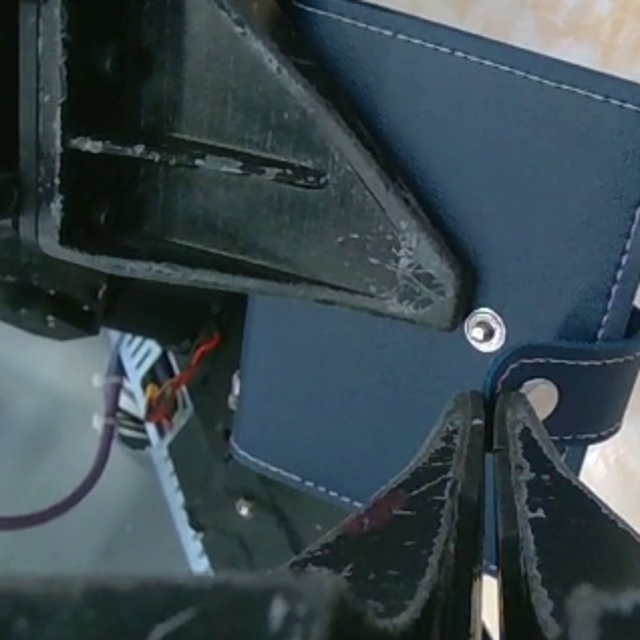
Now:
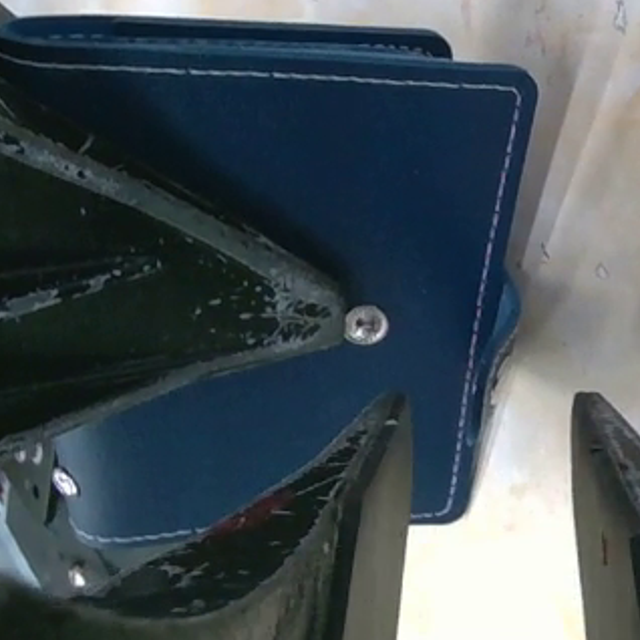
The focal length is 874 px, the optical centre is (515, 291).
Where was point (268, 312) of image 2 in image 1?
moved
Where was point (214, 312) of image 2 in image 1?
moved
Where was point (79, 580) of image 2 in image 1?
[246, 512]
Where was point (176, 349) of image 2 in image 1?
moved
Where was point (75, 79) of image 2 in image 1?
moved
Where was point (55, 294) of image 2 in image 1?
moved
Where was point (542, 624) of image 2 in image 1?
out of view
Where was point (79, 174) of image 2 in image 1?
moved
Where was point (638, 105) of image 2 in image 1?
out of view
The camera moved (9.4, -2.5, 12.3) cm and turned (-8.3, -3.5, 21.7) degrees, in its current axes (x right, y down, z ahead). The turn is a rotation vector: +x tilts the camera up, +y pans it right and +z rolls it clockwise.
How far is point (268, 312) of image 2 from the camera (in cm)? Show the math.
In image 1: it moved, so can't triangulate
Depth by eye ≈ 14.8 cm
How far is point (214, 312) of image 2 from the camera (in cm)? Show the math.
In image 1: it moved, so can't triangulate
Depth by eye ≈ 14.4 cm
